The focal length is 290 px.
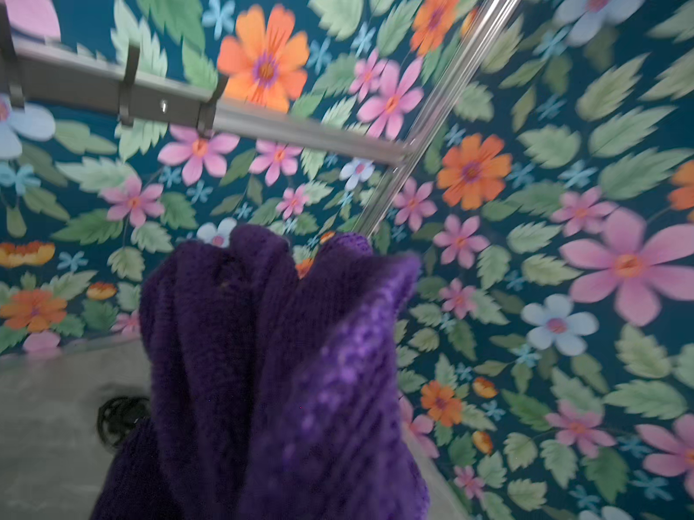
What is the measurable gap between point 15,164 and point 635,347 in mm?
772

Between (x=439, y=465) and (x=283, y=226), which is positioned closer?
(x=283, y=226)

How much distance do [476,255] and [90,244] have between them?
24.37 inches

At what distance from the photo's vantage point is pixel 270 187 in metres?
0.480

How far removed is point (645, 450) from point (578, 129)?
16.43 inches

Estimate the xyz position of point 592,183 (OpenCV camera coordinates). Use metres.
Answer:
(0.328, -0.097, 0.444)

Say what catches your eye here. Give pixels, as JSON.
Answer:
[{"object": "cloth", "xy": [268, 360]}]

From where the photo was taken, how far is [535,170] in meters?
0.484

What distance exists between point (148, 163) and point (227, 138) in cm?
10.4

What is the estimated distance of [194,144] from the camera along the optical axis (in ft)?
1.174

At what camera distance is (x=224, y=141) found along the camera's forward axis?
0.380 metres

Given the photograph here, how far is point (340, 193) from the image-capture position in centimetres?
60.2

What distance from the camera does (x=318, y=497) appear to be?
0.153ft

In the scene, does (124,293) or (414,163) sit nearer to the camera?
(124,293)

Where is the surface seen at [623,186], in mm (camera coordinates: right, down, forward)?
(349, -88, 425)

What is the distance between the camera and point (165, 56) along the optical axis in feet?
0.892

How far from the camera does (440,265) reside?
0.614m
